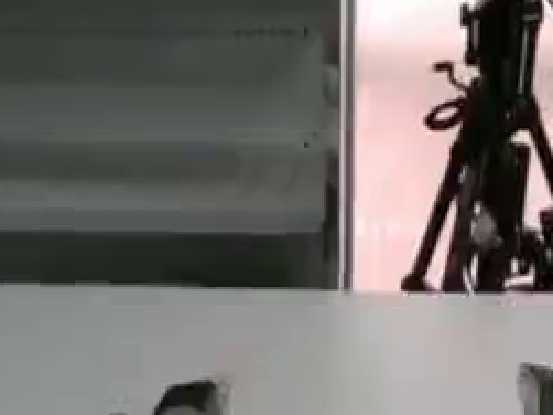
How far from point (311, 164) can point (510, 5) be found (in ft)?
1.348

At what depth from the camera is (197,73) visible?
1.334m

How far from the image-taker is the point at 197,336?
1.585ft

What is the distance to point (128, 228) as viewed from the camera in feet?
3.396

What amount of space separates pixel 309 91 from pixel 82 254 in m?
0.518

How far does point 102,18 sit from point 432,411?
1.114m

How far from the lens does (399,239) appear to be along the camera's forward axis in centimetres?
138.4

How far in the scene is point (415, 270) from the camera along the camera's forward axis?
135.1cm

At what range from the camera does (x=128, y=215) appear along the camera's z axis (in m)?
1.031

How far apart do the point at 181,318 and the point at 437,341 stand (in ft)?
0.577

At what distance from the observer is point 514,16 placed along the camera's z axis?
934mm

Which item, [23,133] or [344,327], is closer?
[344,327]

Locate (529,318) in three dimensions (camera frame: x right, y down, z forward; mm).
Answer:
(176, 77, 488)

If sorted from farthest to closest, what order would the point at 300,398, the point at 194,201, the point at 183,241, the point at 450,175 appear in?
the point at 183,241 → the point at 450,175 → the point at 194,201 → the point at 300,398

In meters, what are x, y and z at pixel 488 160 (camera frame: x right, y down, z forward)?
(0.306, -0.068, 1.028)

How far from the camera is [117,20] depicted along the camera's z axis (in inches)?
52.33

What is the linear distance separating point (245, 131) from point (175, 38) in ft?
0.659

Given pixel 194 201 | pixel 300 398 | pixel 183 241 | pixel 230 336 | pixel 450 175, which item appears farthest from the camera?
pixel 183 241

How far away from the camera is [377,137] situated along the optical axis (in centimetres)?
135.0

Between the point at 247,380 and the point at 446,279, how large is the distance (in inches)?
28.67

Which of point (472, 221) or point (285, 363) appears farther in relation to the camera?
point (472, 221)

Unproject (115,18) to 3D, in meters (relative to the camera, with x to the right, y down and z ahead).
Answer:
(-0.275, -0.327, 1.329)
